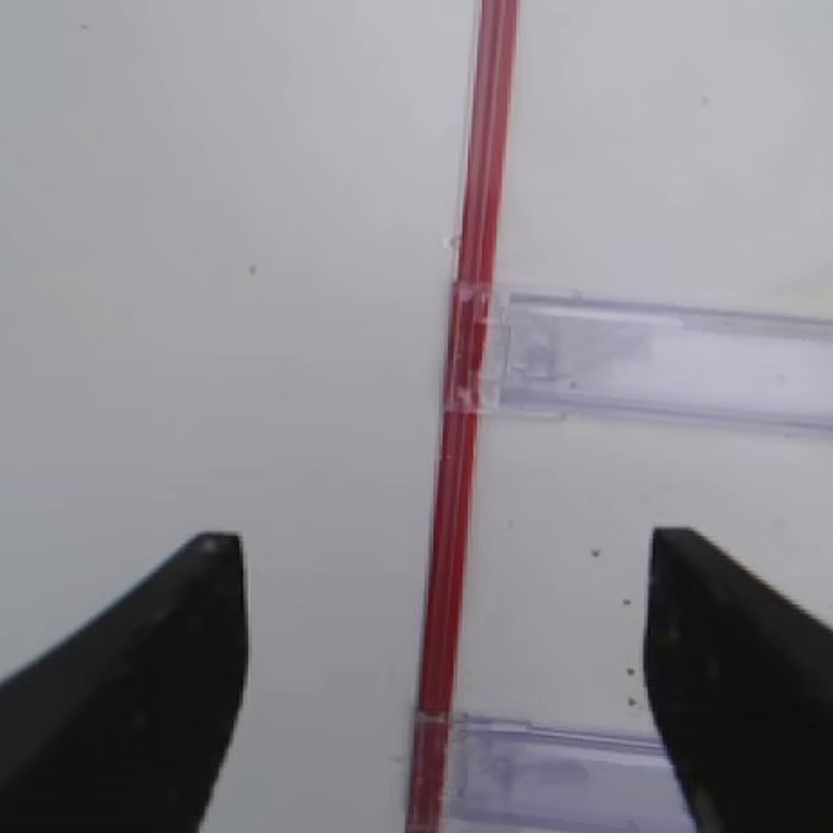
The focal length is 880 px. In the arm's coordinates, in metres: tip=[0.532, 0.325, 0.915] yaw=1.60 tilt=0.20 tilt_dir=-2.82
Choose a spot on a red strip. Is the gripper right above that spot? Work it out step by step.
Red strip: pixel (466, 434)
Where the gripper would land: (468, 397)
Error right in the picture ≈ 0.000 m
Error up in the picture ≈ -0.011 m
Picture right, in the arm's axes = (cos(yaw), sin(yaw)) = (cos(1.60), sin(1.60)) = (-0.029, 1.000)
Picture up, in the arm's axes = (-sin(yaw), cos(yaw)) = (-1.000, -0.029)
Move = error right × picture right + error up × picture up = 0.000 × (-0.029, 1.000) + (-0.011) × (-1.000, -0.029) = (0.011, 0.000) m
Target = tip + move = (0.532, 0.325) + (0.011, 0.000) = (0.543, 0.325) m
Distance to move = √(0.011² + 0.000²) = 0.011 m
Lined up (within 0.02 m)? 0.011 < 0.02, so yes
